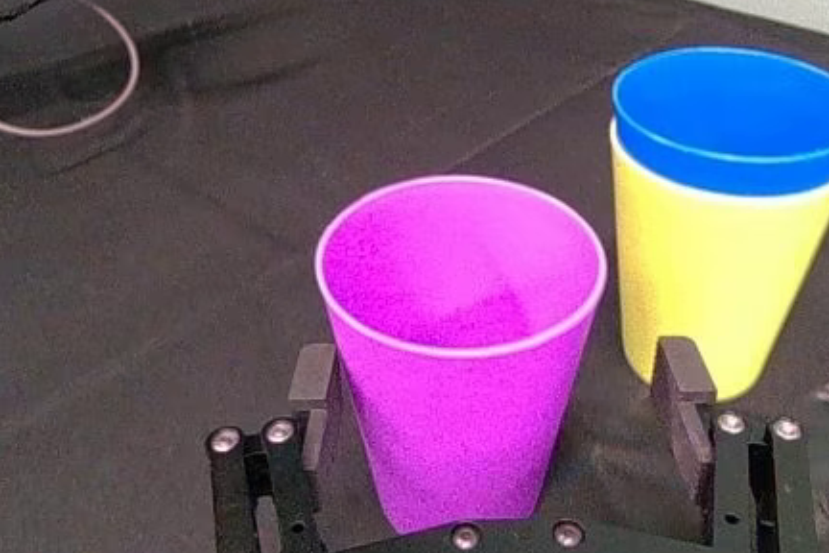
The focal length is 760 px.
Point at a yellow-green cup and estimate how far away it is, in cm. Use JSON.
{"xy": [718, 271], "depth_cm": 19.5}
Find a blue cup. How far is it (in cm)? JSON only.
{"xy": [737, 116], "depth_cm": 23.1}
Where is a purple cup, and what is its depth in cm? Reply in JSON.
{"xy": [467, 354], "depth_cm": 14.0}
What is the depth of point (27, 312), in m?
0.283
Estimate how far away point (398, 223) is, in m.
0.192
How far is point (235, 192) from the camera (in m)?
0.343
